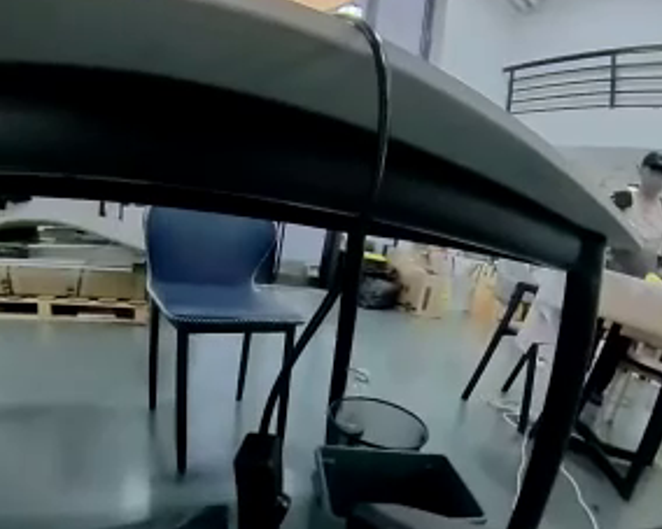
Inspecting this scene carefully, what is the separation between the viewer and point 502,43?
4657mm

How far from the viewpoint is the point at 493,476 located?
1046 mm

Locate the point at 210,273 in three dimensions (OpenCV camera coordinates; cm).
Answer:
(-39.0, 2.3, 111.5)

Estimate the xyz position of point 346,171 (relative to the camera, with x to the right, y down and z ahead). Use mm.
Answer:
(9, -53, 204)

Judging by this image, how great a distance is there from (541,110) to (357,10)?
8.425 feet

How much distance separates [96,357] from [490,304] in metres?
4.384

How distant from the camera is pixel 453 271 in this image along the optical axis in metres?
4.381

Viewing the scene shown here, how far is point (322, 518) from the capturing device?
417 mm

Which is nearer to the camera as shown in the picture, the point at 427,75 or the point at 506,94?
the point at 427,75

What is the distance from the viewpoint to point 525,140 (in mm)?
186

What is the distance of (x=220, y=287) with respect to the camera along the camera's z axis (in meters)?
1.129

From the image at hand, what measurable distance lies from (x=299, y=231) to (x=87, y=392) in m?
3.125

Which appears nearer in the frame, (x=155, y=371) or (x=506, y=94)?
(x=155, y=371)

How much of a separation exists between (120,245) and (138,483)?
61.45 inches

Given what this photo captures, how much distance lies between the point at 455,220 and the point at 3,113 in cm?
27.2

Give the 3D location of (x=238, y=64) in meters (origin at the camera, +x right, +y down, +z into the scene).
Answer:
(-0.032, -0.076, 0.125)

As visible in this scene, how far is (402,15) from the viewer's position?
4279 mm

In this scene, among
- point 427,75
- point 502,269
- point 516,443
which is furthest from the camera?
point 502,269

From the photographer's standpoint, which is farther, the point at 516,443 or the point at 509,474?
the point at 516,443

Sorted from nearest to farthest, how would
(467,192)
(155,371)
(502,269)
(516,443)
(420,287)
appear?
1. (467,192)
2. (155,371)
3. (516,443)
4. (502,269)
5. (420,287)

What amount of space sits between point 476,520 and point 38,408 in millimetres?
1257

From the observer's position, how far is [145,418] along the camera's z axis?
96.7 cm

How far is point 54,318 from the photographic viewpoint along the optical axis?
1.645 meters
